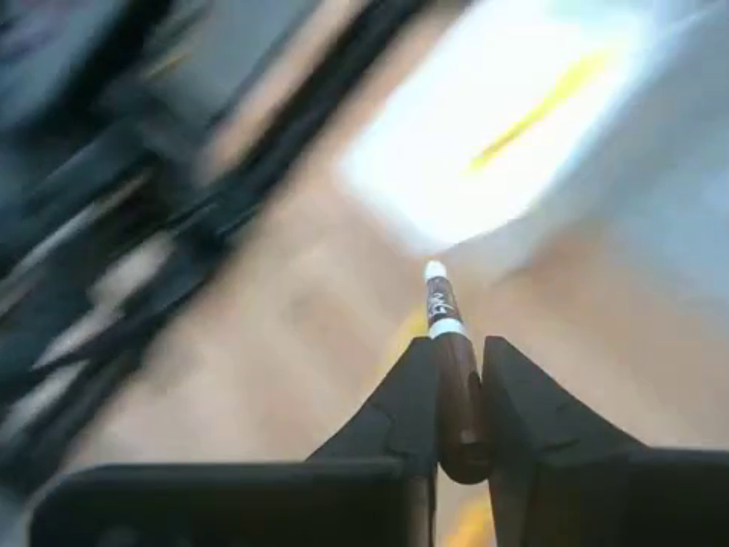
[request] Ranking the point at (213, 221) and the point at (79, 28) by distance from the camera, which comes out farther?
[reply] Of the point at (213, 221) and the point at (79, 28), the more distant from the viewpoint is the point at (79, 28).
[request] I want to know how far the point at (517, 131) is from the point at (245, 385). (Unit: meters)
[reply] The estimated distance from the point at (245, 385) to the point at (517, 131) is 0.328 m.
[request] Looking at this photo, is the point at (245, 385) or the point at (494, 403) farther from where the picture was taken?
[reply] For the point at (245, 385) versus the point at (494, 403), the deeper object is the point at (245, 385).
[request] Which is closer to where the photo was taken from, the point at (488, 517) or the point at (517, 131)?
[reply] Comparing how far the point at (488, 517) and the point at (517, 131) are from the camera, the nearer is the point at (488, 517).
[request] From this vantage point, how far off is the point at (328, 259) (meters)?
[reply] The estimated depth of the point at (328, 259) from the camera is 0.463 m.
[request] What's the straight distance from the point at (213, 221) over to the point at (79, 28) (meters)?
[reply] The distance from the point at (213, 221) to the point at (79, 28) is 0.395 m.
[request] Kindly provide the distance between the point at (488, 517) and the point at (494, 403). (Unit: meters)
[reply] The straight-line distance between the point at (488, 517) and the point at (494, 403) is 0.244 m.
